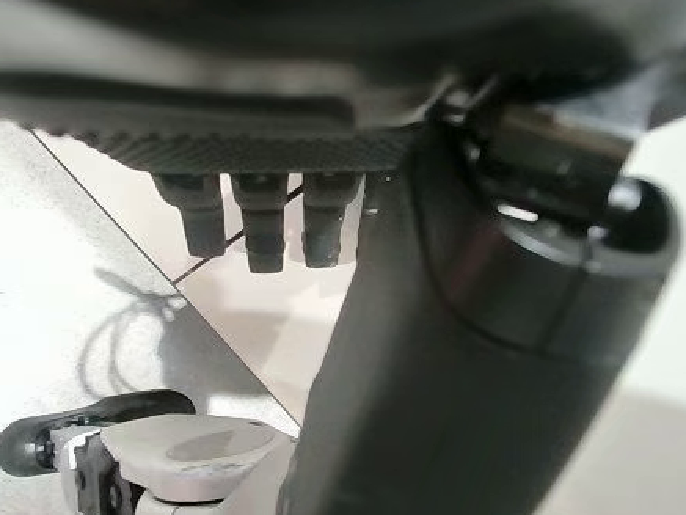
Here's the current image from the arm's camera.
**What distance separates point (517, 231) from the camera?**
0.047m

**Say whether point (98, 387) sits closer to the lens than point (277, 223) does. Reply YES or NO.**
NO

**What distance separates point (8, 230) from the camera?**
0.559m

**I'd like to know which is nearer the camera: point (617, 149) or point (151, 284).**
Point (617, 149)

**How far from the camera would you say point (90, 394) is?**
0.569m

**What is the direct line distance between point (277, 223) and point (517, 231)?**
0.117m

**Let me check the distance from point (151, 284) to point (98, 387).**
0.144m

